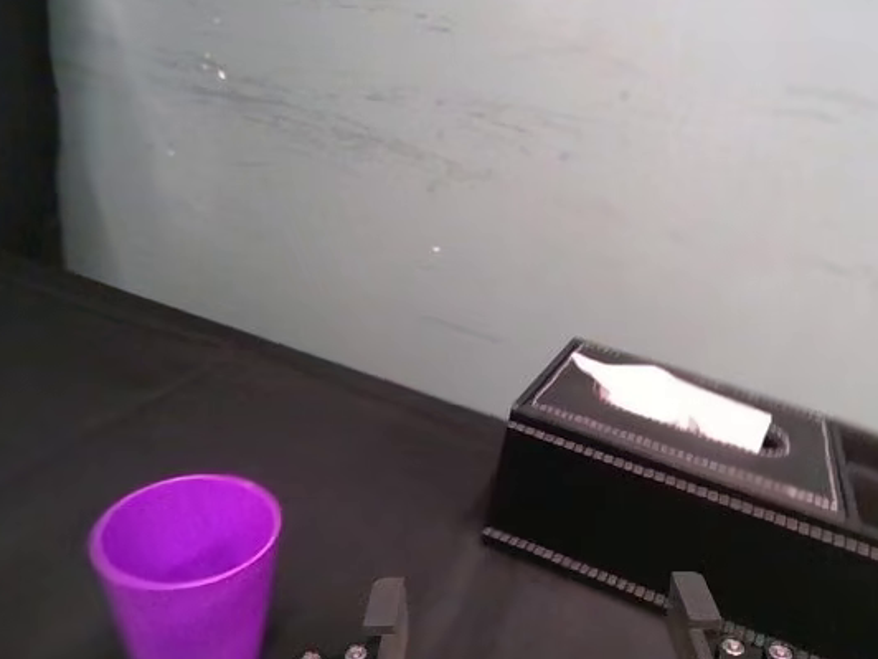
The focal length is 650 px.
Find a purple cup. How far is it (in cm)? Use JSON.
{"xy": [184, 552], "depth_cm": 27.7}
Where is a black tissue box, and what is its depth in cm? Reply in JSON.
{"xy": [837, 544], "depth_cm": 30.5}
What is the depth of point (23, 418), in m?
0.415
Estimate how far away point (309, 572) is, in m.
0.345
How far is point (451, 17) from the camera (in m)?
0.675
